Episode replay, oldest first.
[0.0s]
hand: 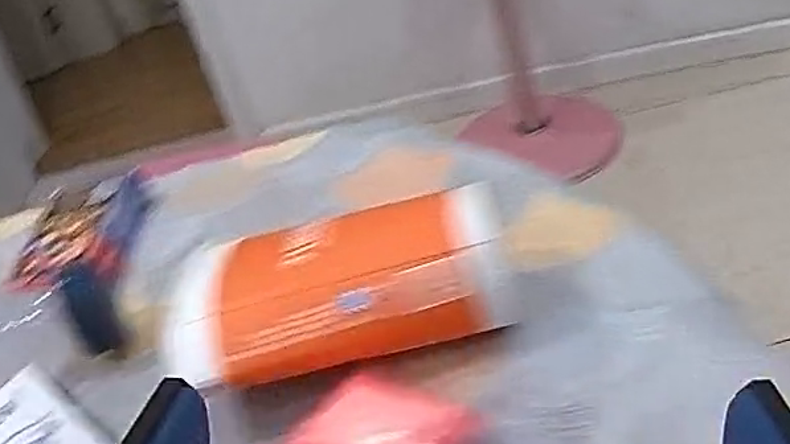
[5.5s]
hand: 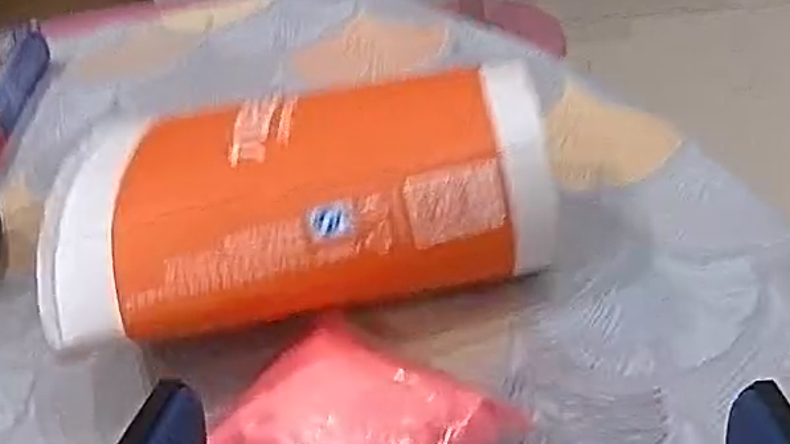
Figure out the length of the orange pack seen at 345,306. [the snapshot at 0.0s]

4.6 in.

